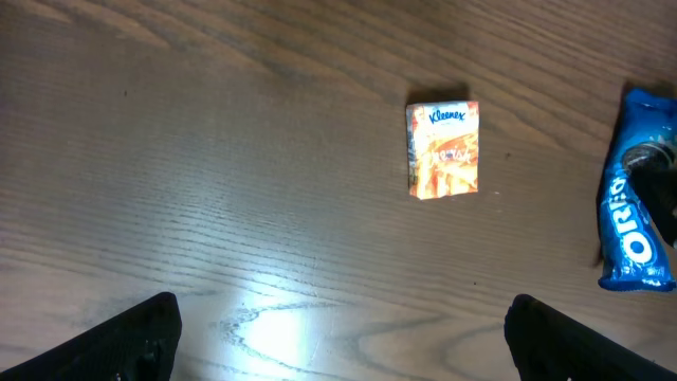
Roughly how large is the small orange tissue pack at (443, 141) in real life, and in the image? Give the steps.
Real span ≈ 7.2 cm
Opposite edges: (442, 103), (446, 195)
Span in pixels = sqrt((446 - 442)^2 + (195 - 103)^2) = 92 px
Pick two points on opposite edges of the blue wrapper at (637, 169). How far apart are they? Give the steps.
Real span ≈ 19.5 cm
Opposite edges: (637, 289), (638, 90)
Span in pixels = sqrt((638 - 637)^2 + (289 - 90)^2) = 199 px
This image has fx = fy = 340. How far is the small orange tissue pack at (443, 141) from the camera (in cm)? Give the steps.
Depth = focal length * real span / span in pixels = 340 * 7.2 / 92 = 26.6 cm
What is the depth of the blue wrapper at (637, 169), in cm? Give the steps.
Depth = focal length * real span / span in pixels = 340 * 19.5 / 199 = 33.3 cm
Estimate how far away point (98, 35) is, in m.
0.229
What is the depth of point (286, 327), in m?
0.306
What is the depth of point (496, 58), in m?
0.289
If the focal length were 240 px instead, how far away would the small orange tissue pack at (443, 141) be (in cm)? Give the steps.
Depth = focal length * real span / span in pixels = 240 * 7.2 / 92 = 18.8 cm
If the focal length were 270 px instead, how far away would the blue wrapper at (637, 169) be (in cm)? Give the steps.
Depth = focal length * real span / span in pixels = 270 * 19.5 / 199 = 26.5 cm
